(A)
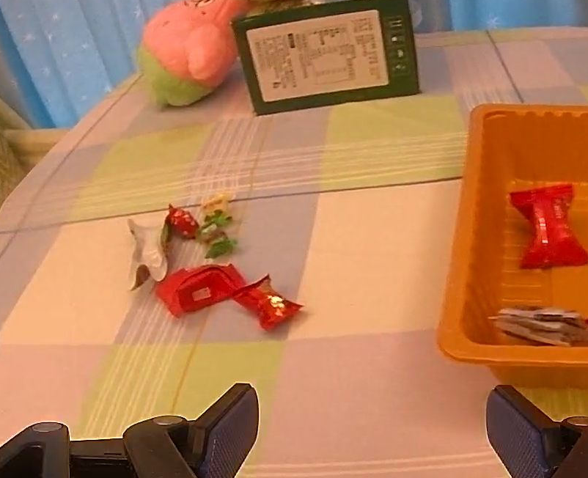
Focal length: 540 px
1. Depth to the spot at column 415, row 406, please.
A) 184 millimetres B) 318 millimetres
B
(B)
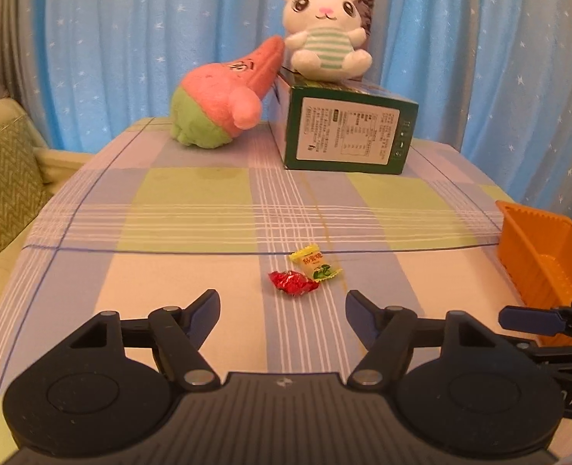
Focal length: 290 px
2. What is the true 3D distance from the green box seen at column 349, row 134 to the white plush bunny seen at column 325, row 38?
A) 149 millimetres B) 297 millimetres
A
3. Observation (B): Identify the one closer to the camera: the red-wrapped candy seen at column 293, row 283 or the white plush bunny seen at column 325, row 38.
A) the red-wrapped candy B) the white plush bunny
A
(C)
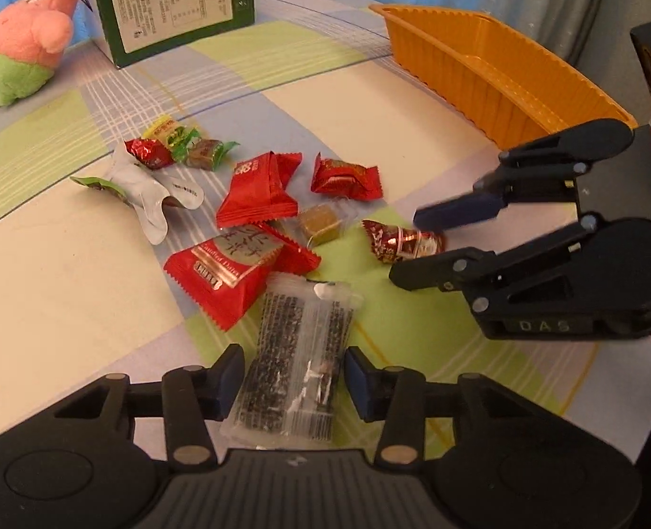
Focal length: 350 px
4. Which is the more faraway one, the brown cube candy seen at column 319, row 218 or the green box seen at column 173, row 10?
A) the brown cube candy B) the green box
B
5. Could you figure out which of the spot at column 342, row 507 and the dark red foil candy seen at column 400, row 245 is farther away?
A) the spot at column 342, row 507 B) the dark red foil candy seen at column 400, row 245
B
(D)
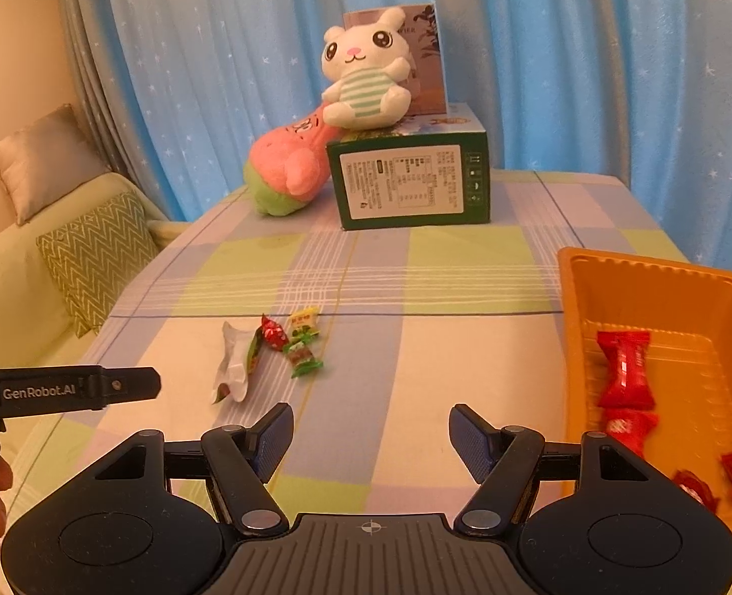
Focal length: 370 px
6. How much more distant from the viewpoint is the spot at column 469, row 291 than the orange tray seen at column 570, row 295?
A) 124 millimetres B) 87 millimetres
A
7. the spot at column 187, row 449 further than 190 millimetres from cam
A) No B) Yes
A
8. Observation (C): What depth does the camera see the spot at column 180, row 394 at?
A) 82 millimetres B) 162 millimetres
A
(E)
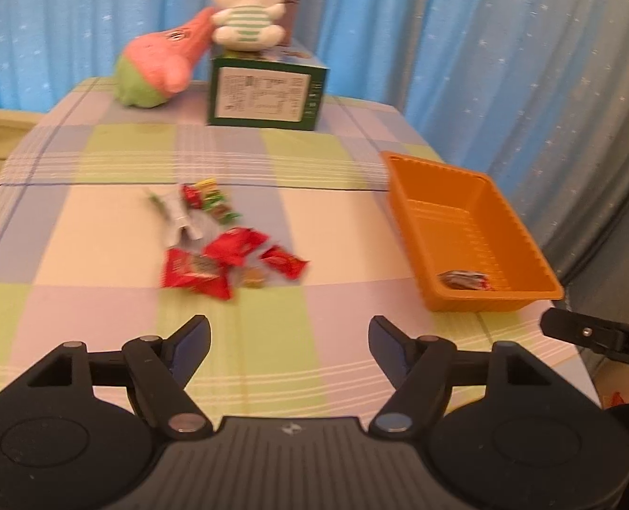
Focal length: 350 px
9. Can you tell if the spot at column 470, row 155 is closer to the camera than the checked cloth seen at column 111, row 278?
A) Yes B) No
B
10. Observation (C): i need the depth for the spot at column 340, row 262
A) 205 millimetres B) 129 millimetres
A
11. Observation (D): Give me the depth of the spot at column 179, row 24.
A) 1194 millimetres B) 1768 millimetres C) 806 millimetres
C
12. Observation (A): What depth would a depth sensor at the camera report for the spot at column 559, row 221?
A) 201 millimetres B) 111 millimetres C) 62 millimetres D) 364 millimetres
D
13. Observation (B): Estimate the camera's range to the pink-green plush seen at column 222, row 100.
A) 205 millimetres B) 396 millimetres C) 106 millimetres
B
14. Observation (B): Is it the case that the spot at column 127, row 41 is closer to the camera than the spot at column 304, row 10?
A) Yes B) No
B
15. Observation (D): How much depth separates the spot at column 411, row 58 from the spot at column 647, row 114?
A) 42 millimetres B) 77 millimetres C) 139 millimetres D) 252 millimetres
B
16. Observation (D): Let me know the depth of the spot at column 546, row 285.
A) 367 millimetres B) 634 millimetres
A
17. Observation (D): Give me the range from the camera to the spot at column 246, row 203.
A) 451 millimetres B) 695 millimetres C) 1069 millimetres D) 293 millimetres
B
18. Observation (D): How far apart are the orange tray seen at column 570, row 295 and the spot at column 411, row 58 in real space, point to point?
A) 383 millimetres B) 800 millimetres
A
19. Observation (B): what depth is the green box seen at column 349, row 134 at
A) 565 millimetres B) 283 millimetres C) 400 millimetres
C
